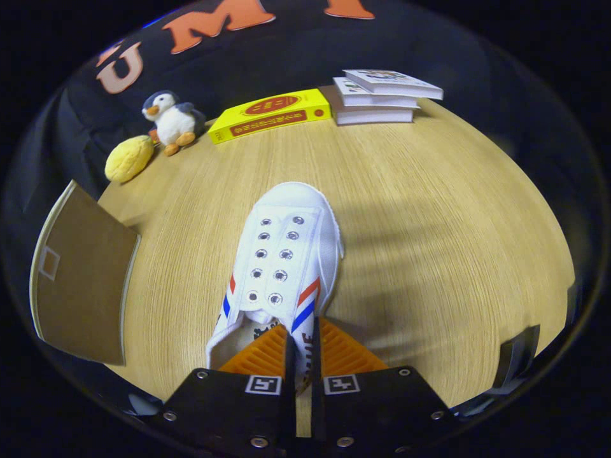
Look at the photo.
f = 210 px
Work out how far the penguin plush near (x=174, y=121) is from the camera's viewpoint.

14.8 inches

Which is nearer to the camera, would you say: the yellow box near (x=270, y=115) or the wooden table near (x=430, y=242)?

the wooden table

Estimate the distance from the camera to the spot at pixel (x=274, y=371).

3.1 inches

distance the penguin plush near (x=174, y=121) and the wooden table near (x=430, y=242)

23.3 inches

